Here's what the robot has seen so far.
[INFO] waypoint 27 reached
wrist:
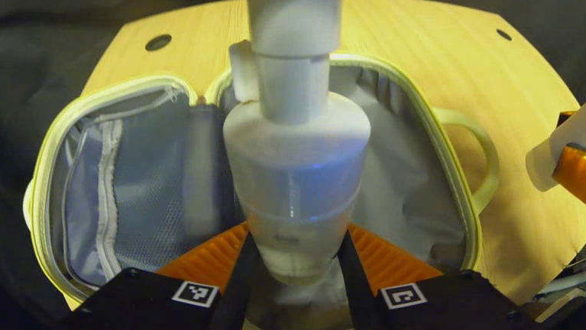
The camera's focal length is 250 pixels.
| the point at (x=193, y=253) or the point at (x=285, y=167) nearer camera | the point at (x=285, y=167) |
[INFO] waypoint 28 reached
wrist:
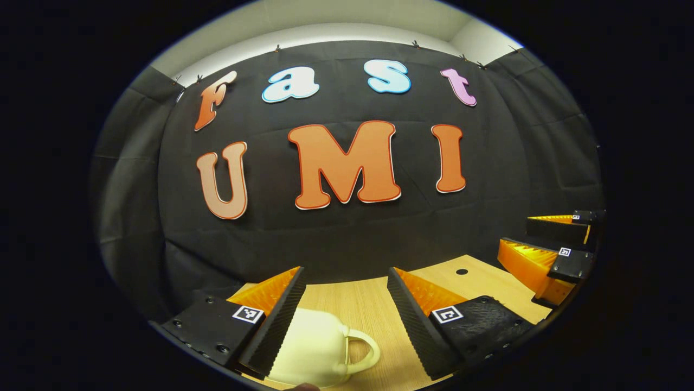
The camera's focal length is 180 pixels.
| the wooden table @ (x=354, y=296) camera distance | 57.0 cm |
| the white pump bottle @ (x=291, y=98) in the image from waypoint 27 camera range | 7.1 cm |
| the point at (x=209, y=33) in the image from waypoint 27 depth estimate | 37.9 cm |
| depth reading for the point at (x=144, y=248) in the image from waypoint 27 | 19.7 cm |
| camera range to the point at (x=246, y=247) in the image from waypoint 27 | 12.4 cm |
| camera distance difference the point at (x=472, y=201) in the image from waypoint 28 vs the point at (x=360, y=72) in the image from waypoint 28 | 9.8 cm |
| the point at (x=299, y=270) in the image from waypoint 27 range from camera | 13.3 cm |
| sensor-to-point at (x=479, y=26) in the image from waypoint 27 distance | 39.3 cm |
